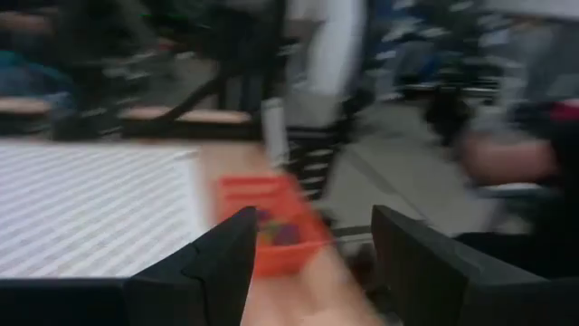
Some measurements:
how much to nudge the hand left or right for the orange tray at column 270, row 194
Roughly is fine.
Left by 2 inches

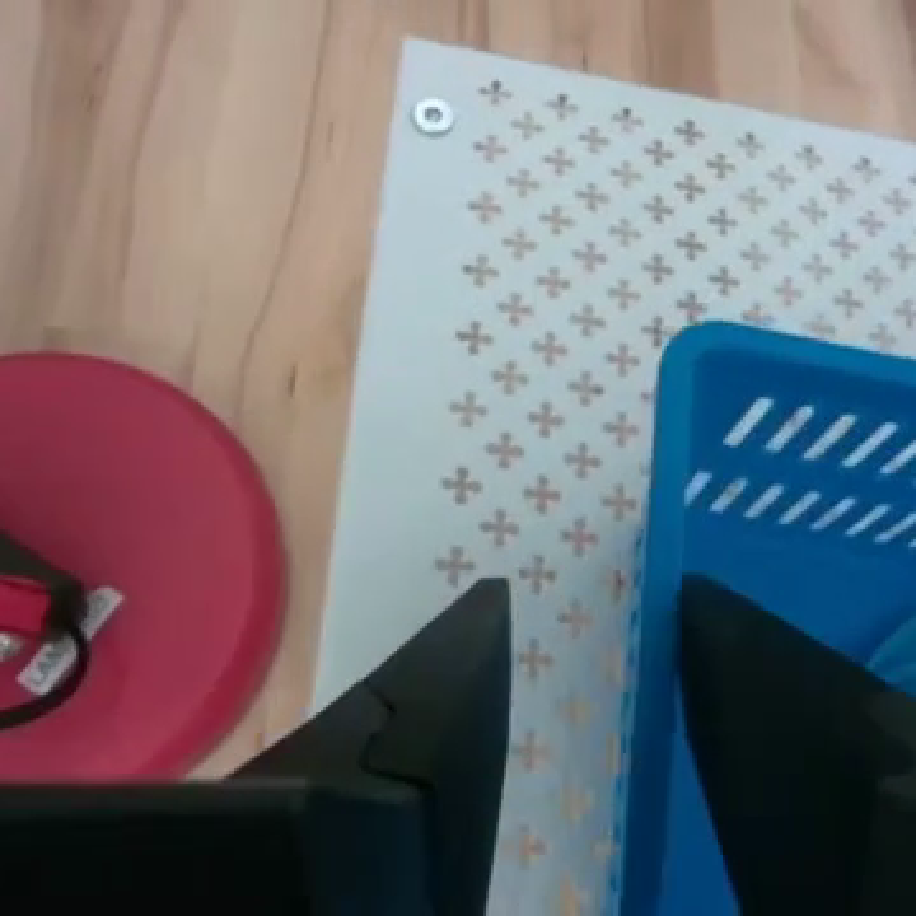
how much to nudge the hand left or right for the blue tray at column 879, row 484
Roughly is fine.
Right by 2 inches

